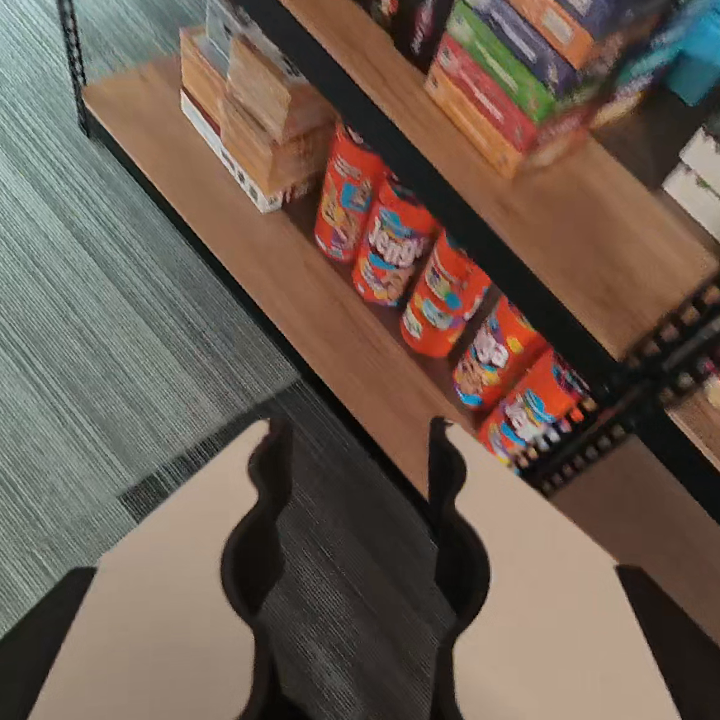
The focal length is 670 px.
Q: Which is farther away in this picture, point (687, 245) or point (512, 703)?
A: Point (687, 245)
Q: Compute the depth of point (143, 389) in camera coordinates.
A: Approx. 133.4 centimeters
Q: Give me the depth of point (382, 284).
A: Approx. 139.3 centimeters
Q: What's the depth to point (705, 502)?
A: Approx. 73.1 centimeters
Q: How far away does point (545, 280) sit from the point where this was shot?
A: Approx. 78.0 centimeters
